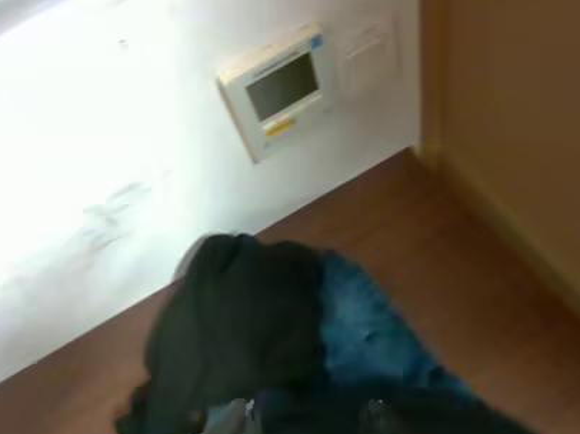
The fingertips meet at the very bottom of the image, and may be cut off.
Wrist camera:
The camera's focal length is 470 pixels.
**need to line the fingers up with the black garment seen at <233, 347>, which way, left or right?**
Easy: left.

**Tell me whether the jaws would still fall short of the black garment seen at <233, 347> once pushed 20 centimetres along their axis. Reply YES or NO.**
YES.

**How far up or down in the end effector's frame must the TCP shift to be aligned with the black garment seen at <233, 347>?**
The gripper should go 22.6 centimetres down.

